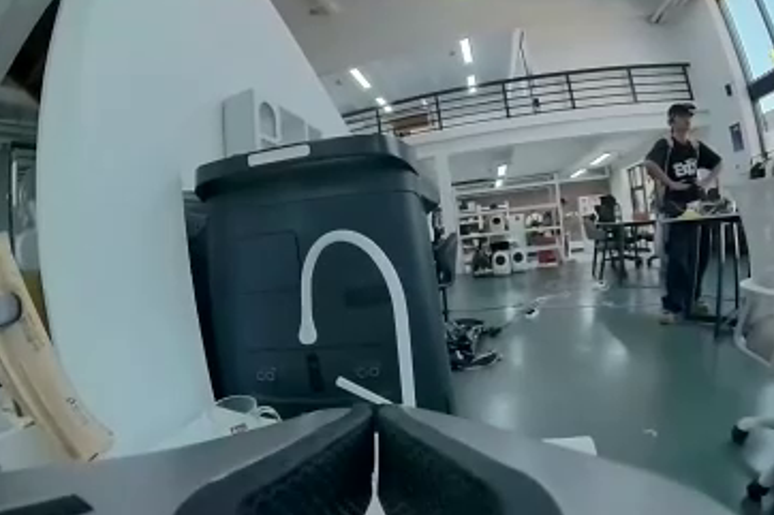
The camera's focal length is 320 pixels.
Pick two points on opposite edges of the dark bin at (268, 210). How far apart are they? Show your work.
True size ≈ 51.7 cm
Edge pixels: (211, 287), (435, 271)
Size in pixels = √((435 - 211)² + (287 - 271)²) = 225 px
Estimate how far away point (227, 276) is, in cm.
69.1
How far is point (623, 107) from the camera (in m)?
4.305
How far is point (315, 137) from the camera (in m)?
2.633
